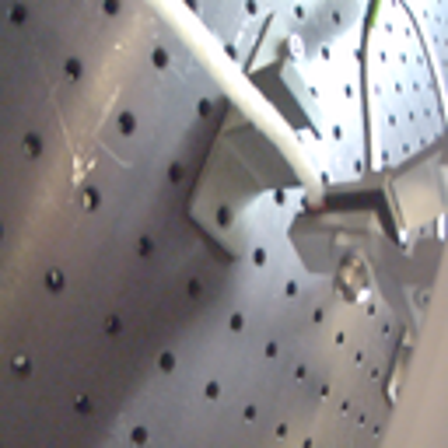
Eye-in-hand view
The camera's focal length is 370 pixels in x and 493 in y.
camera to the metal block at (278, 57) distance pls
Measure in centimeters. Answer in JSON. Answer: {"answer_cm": 16.7}
